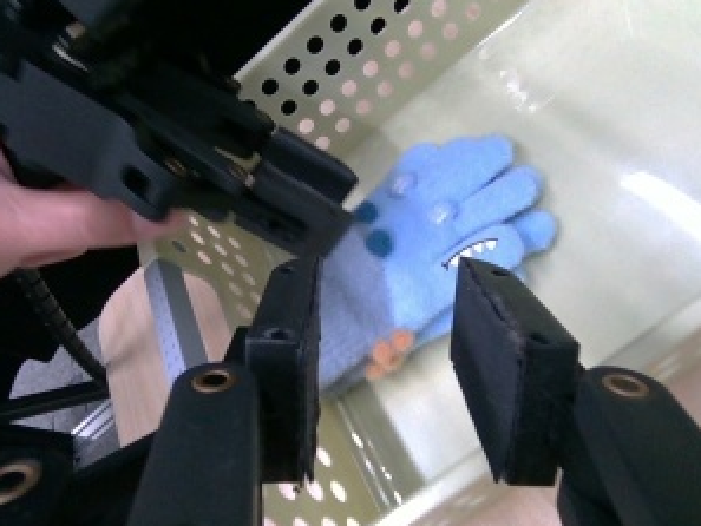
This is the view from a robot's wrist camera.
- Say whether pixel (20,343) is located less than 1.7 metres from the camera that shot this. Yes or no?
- Yes
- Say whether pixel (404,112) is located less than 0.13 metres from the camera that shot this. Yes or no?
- No
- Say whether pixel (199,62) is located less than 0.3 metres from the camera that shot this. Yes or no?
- Yes
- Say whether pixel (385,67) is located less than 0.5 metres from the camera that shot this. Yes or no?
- Yes
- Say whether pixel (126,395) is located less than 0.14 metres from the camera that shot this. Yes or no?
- No
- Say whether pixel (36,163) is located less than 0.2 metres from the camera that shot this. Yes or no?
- Yes
